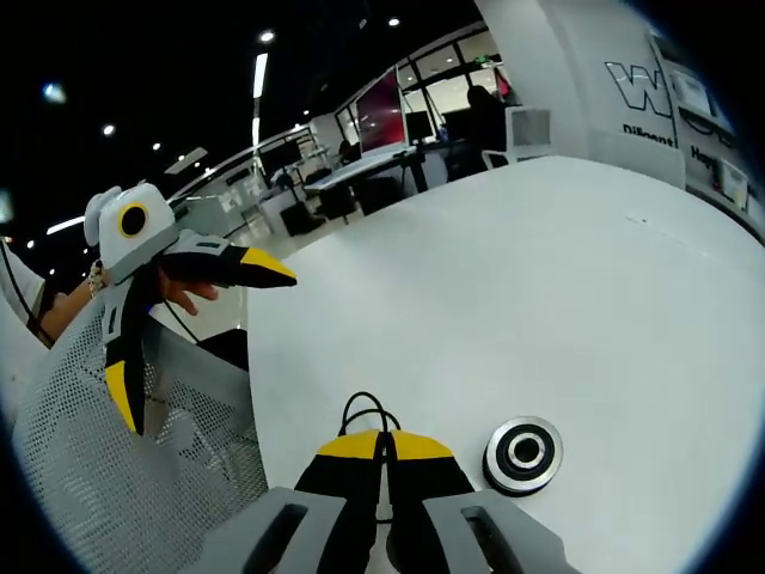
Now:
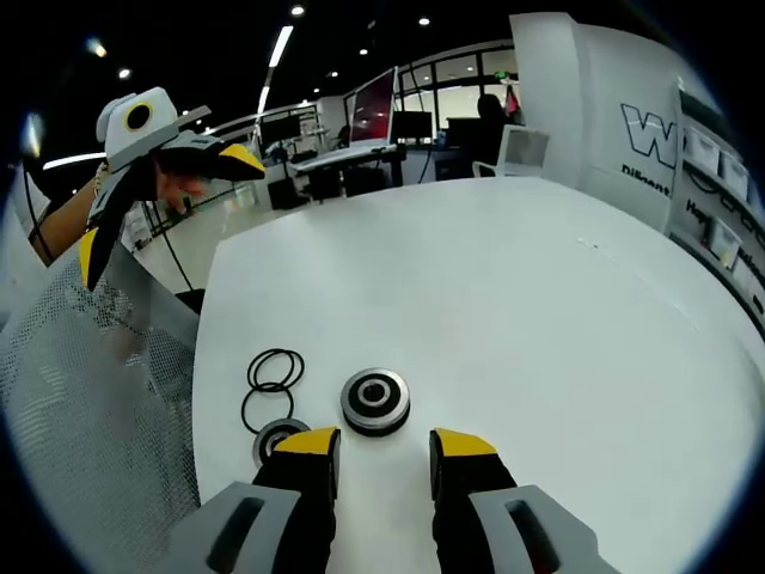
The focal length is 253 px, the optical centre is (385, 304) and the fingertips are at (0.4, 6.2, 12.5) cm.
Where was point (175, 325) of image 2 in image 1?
[218, 388]
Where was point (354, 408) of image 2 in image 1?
[506, 472]
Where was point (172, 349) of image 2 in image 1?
[222, 417]
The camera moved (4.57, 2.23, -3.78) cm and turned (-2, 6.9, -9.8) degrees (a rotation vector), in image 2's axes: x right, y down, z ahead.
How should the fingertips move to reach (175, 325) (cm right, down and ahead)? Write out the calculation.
Match in image 1: (218, 388)
Lens distortion: too large to triangulate
Depth by eye ≈ 21.8 cm
Right of the camera ≈ -24.4 cm
Down from the camera ≈ 2.4 cm
From the fingertips = (right, down, depth) - fingertips = (-24.4, 2.4, 21.8) - (0.4, 6.2, 12.5) = (-24.8, -3.8, 9.3) cm
Would the fingertips close on that exact spot? no
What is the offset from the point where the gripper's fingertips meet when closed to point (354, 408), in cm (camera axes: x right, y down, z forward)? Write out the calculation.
Match in image 1: (506, 472)
Lens distortion: too large to triangulate
Depth by eye ≈ 14.0 cm
Right of the camera ≈ -1.8 cm
Down from the camera ≈ 6.1 cm
From the fingertips = (right, down, depth) - fingertips = (-1.8, 6.1, 14.0) - (0.4, 6.2, 12.5) = (-2.2, -0.1, 1.5) cm
Would the fingertips close on that exact spot? maybe
